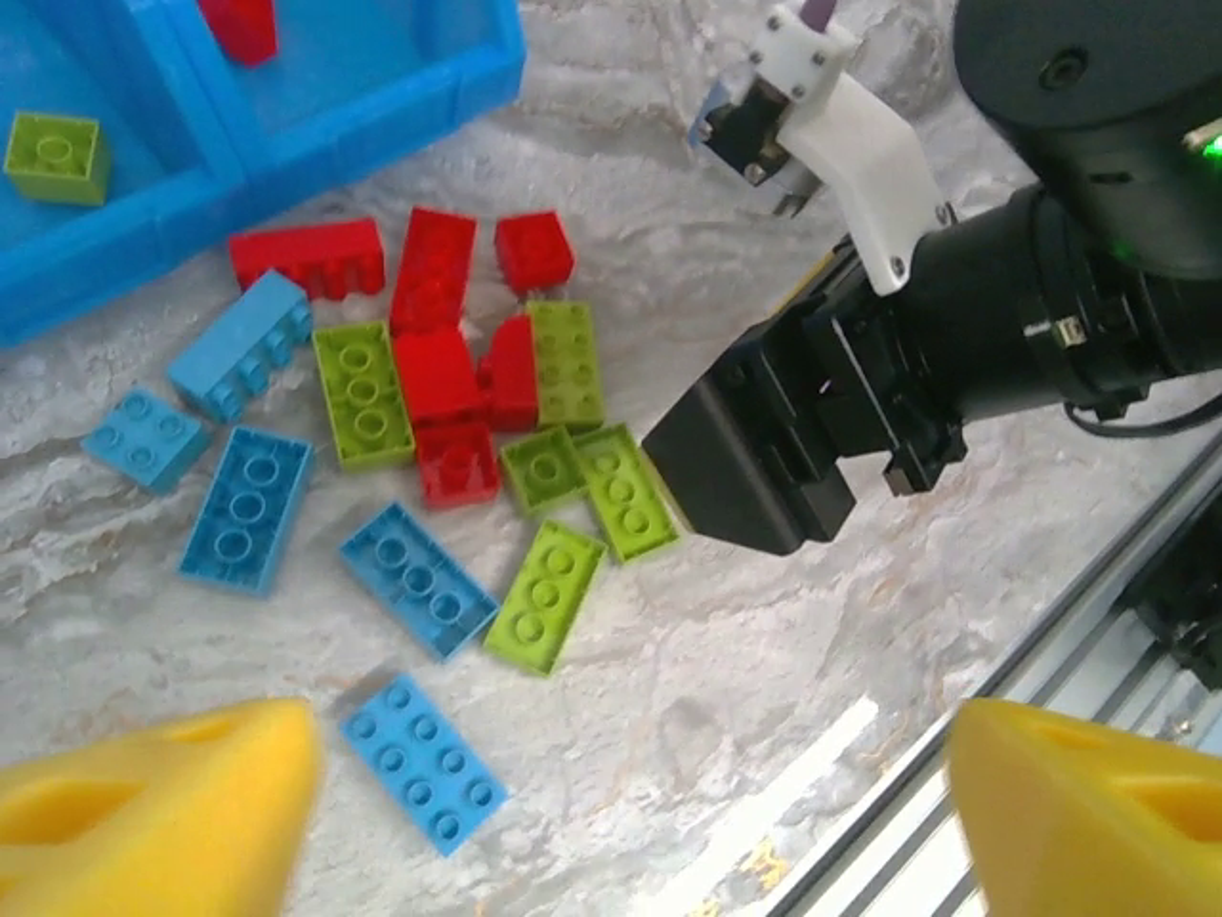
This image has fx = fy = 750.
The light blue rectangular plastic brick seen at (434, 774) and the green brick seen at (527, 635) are 2.6 inches apart.
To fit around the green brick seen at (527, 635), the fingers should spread 1.2 inches.
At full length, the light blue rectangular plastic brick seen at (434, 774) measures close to 2.5 inches.
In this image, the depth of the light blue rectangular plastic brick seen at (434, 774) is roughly 11.1 inches.
